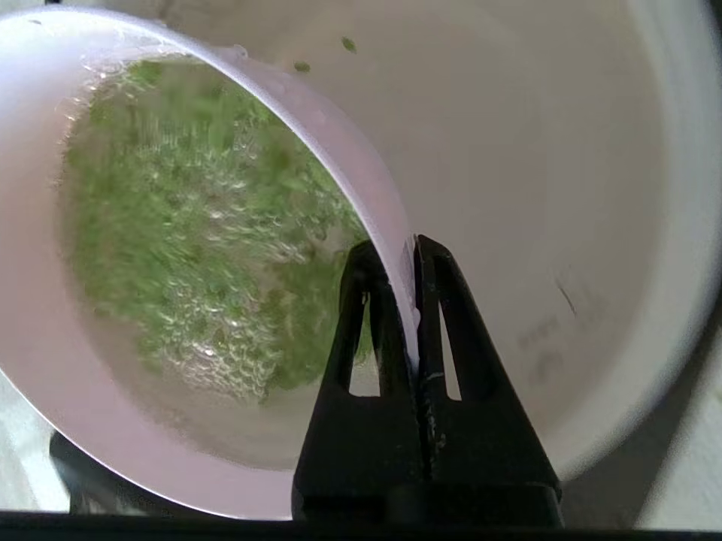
the spot at pixel column 464, row 216 depth (from camera): 26cm.
the spot at pixel column 376, row 95 depth value: 26cm.
camera range to the spot at pixel column 383, row 74: 26cm.
the spot at pixel column 420, row 122 z distance from camera: 26cm.
depth to the spot at pixel column 487, row 168: 26cm.
depth of the spot at pixel column 408, row 95: 26cm.
measured distance the spot at pixel column 487, row 168 to the spot at pixel column 376, row 95: 7cm.
